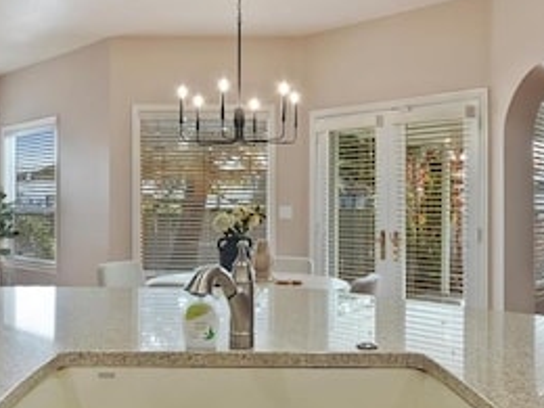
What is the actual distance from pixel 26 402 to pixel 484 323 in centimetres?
118

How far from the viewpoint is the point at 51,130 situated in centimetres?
640

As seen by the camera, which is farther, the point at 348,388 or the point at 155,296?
the point at 155,296

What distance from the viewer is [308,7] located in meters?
4.82

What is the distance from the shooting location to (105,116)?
18.7 ft

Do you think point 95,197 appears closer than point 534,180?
No

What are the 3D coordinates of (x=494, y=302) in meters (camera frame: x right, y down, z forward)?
(1.49, 0.66, 4.54)

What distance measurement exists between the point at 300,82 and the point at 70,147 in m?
2.30

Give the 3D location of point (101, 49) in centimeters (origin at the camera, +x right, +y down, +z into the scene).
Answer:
(-155, -140, 575)

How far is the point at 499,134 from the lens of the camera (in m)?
4.44

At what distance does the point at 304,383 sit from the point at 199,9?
3.89 meters

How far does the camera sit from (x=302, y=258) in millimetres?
5364

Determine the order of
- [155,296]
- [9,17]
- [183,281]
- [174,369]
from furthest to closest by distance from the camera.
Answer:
[9,17] > [183,281] > [155,296] > [174,369]

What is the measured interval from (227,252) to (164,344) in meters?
2.24

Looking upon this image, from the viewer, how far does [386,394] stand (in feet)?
4.83

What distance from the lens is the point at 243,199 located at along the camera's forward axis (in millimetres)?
5755

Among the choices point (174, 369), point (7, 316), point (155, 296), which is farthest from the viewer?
point (155, 296)

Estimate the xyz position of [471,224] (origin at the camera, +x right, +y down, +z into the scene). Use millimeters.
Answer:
(1371, 141, 4637)

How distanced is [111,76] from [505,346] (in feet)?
15.7

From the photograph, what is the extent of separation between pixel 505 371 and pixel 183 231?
4559 mm

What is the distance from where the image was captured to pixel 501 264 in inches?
175

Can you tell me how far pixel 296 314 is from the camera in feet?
6.33

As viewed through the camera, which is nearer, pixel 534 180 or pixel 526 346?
pixel 526 346
